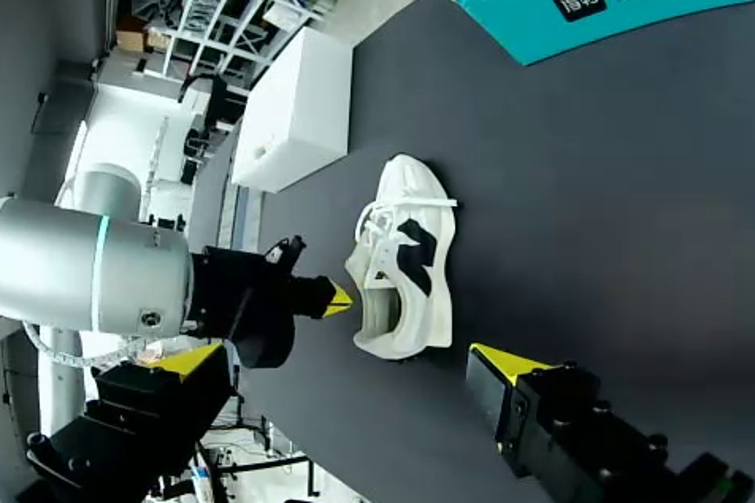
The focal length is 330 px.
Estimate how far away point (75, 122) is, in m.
3.38
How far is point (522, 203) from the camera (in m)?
0.36
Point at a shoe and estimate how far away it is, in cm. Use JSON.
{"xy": [405, 234], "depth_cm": 42.1}
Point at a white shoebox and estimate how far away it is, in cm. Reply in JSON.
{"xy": [295, 124], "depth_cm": 61.9}
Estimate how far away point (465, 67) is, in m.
0.46
